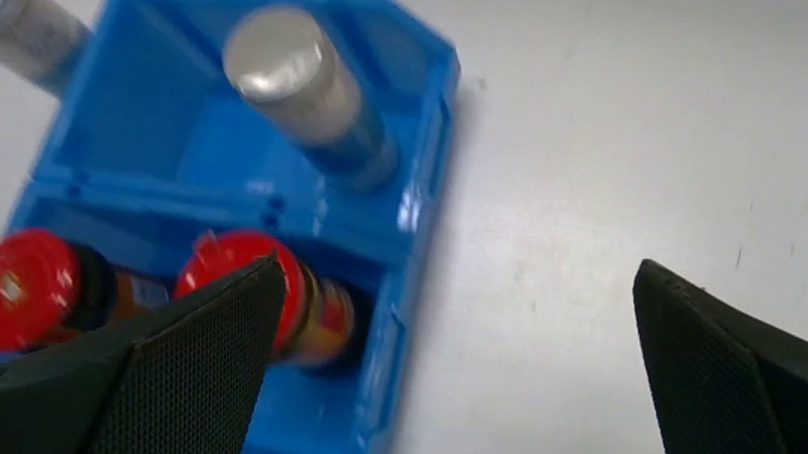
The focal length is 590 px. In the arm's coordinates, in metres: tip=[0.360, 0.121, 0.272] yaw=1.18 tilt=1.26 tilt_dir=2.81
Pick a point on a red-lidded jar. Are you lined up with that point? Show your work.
Red-lidded jar: pixel (62, 289)
Where the gripper would land if it went straight down: (535, 371)
Error right in the image ≈ -0.238 m
Error up in the image ≈ 0.029 m
Image right, in the arm's axes = (cos(yaw), sin(yaw)) = (cos(1.18), sin(1.18)) = (0.381, 0.925)
Image up, in the arm's axes = (-sin(yaw), cos(yaw)) = (-0.925, 0.381)
Move = error right × image right + error up × image up = -0.238 × (0.381, 0.925) + 0.029 × (-0.925, 0.381) = (-0.118, -0.209) m
Target = tip + move = (0.360, 0.121) + (-0.118, -0.209) = (0.242, -0.088) m
Distance to move = √((-0.118)² + (-0.209)²) = 0.240 m
Lined up (within 0.02 m)? 0.240 ≥ 0.02, so no
